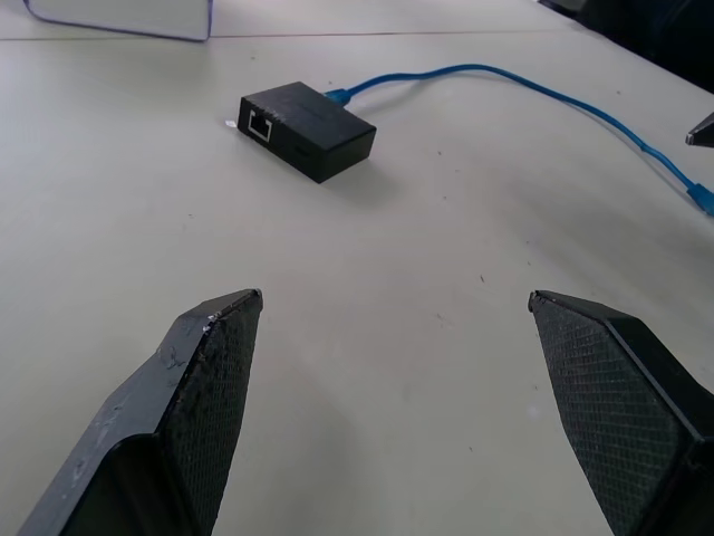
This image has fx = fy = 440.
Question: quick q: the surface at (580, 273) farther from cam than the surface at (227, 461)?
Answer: Yes.

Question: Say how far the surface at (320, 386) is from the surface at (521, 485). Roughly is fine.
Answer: 2 inches.

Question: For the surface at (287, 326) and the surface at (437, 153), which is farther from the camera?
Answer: The surface at (437, 153).

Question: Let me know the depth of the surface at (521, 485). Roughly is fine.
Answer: 5 inches.

